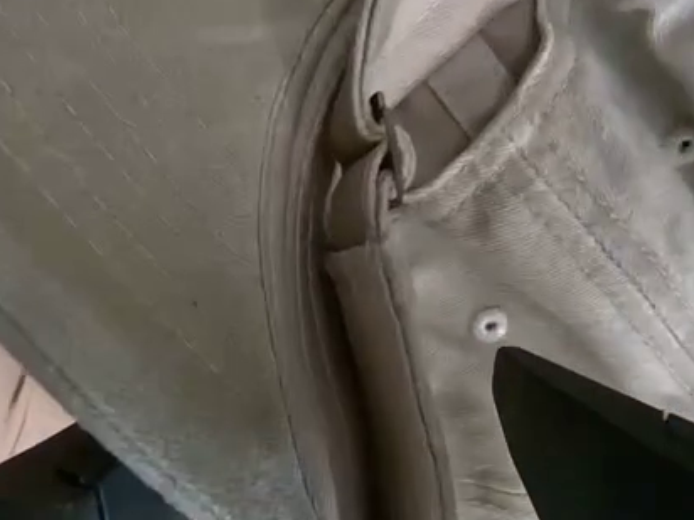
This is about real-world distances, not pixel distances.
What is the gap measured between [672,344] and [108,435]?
0.121 metres

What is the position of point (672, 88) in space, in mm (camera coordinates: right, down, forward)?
(66, -35, 115)

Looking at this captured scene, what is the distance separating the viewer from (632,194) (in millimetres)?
117

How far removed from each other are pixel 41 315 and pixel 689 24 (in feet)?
0.404

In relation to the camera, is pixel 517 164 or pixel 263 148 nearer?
pixel 263 148

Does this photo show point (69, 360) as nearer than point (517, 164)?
Yes

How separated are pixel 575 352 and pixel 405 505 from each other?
62mm

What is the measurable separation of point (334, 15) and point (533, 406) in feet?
0.238

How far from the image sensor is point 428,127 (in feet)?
0.366

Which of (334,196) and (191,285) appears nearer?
(191,285)

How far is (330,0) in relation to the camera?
0.295 ft

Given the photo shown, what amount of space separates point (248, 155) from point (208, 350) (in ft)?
0.102

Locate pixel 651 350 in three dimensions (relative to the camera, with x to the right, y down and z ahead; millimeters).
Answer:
(68, 21, 126)

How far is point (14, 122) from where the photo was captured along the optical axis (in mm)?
59

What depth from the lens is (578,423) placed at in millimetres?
80

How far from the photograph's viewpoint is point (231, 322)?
0.232ft

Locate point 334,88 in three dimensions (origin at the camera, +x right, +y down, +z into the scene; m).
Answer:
(-0.002, -0.029, 0.092)

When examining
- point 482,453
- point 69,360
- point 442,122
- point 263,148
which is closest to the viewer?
point 69,360

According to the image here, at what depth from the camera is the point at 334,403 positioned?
0.083 metres

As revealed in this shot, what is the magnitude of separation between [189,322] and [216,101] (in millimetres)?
34

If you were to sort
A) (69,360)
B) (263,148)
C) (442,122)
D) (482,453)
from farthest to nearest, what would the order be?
1. (482,453)
2. (442,122)
3. (263,148)
4. (69,360)

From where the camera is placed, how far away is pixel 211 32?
0.267ft

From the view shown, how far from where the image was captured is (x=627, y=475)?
7.0 cm
